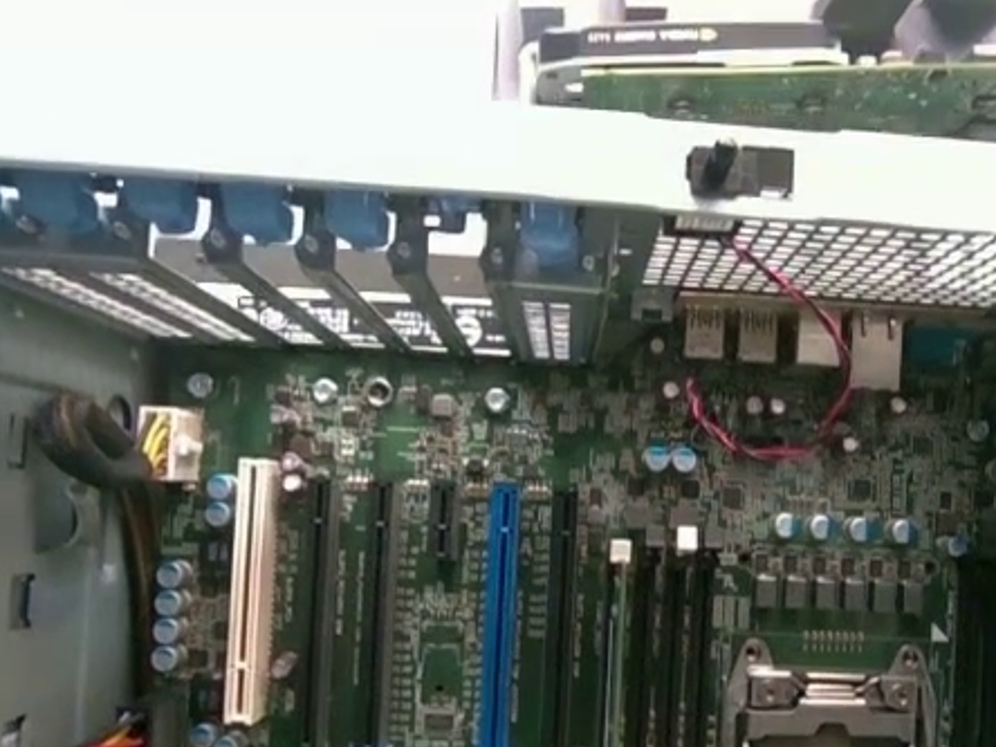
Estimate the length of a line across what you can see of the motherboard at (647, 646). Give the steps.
Real size ≈ 27.6 cm
Opposite edges: (163, 678), (953, 626)
Size in the image = √((953 - 163)² + (678 - 626)²) = 792 px
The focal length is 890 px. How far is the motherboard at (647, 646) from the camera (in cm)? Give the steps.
Distance from the camera = focal length · real size / size in the image = 890 · 27.6 / 792 = 31.0 cm
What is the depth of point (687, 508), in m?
0.307
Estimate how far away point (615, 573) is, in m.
0.307
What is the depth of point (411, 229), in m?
0.197
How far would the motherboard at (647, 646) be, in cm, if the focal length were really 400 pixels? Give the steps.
Distance from the camera = focal length · real size / size in the image = 400 · 27.6 / 792 = 13.9 cm
